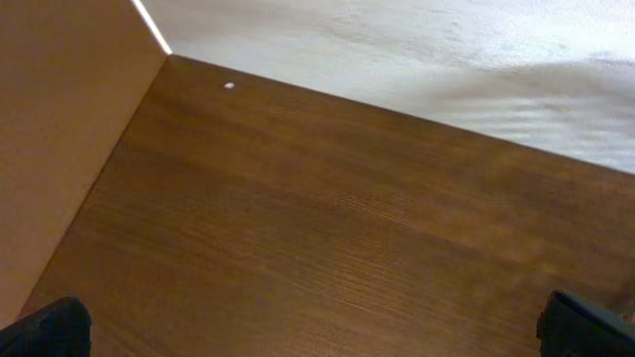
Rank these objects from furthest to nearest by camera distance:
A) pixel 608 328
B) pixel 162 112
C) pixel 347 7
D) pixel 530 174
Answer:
pixel 162 112, pixel 530 174, pixel 347 7, pixel 608 328

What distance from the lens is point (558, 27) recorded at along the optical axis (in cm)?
32.4

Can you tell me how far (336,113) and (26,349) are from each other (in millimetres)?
485

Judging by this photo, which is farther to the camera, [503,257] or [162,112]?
[162,112]

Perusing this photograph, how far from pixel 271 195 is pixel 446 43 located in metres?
0.268

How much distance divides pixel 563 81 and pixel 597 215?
183 millimetres

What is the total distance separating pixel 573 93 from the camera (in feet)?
1.261

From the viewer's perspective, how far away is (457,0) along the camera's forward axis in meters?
0.338

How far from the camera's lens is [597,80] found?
357mm

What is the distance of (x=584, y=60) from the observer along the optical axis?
343 millimetres

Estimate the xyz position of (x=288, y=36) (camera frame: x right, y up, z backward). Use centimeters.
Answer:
(-3.3, 16.7, -46.9)

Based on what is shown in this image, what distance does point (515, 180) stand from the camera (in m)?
0.478

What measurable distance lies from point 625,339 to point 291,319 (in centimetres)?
40.9

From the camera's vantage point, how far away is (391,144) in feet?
1.682

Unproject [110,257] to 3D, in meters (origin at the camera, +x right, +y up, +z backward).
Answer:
(-0.250, -0.095, -0.493)

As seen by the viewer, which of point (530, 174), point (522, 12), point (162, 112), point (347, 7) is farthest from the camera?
point (162, 112)

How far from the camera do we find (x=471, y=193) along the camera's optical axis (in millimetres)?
478

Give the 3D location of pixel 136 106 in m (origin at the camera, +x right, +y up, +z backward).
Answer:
(-0.255, 0.102, -0.573)

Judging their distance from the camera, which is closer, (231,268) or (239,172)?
(231,268)

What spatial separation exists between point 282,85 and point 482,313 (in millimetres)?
386

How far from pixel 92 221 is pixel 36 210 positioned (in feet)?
0.208

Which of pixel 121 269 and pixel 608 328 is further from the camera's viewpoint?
pixel 121 269

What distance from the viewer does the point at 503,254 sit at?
44.7 cm
